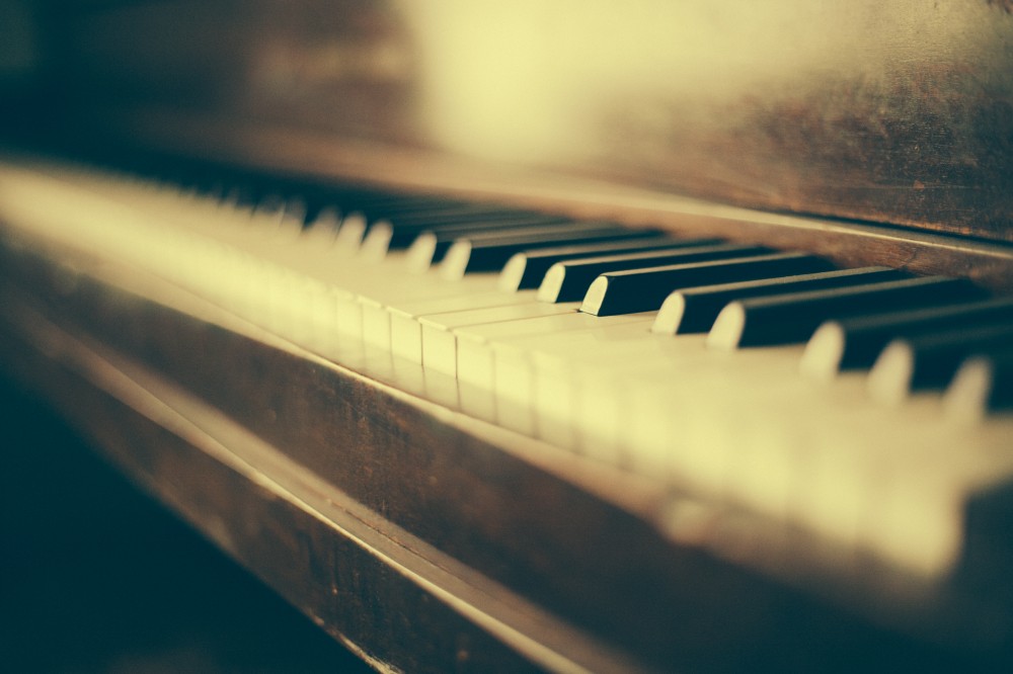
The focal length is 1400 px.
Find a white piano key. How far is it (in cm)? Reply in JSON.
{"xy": [454, 320], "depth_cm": 40.5}
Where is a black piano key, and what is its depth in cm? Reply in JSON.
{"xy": [827, 307], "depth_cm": 37.5}
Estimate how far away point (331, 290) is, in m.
0.46
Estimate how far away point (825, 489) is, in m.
0.30
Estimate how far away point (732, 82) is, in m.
0.49
